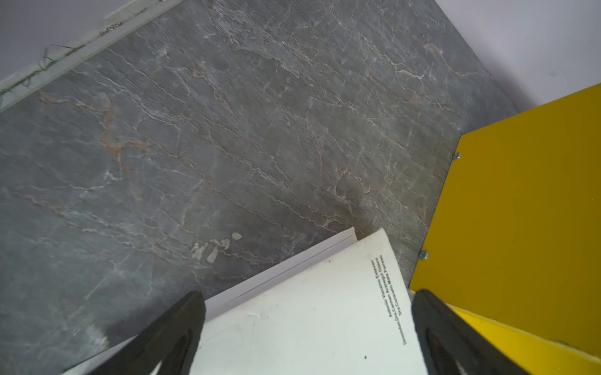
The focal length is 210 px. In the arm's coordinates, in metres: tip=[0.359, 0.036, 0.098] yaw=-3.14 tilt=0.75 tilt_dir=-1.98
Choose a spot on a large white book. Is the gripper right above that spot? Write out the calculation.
Large white book: pixel (320, 318)
Going straight down, the gripper lands at: (279, 285)
Offset right in the picture ≈ 0.027 m
Offset up in the picture ≈ -0.021 m
Picture right, in the arm's axes = (cos(yaw), sin(yaw)) = (cos(-3.14), sin(-3.14)) = (-1.000, -0.002)
Picture up, in the arm's axes = (-sin(yaw), cos(yaw)) = (0.002, -1.000)
Move = offset right × picture right + offset up × picture up = 0.027 × (-1.000, -0.002) + (-0.021) × (0.002, -1.000) = (-0.027, 0.021) m
Goal = tip + move = (0.359, 0.036) + (-0.027, 0.021) = (0.332, 0.057) m
Distance to move = √((-0.027)² + 0.021²) = 0.034 m
Lined up (within 0.02 m)? 0.034 ≥ 0.02, so no
